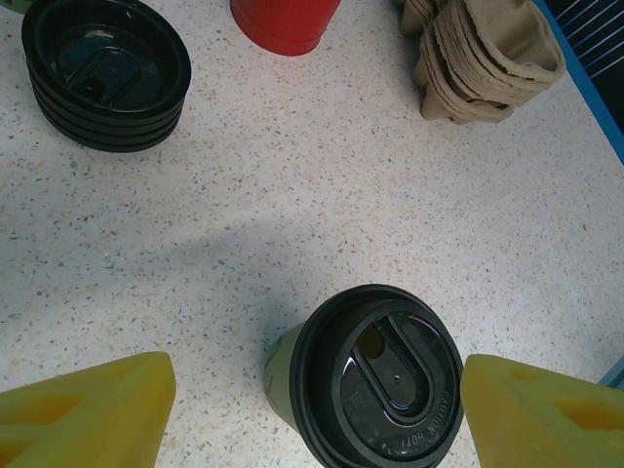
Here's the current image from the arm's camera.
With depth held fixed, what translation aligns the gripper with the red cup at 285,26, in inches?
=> left by 1.2 inches, up by 3.3 inches
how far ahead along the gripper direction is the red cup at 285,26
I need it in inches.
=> approximately 11.7 inches
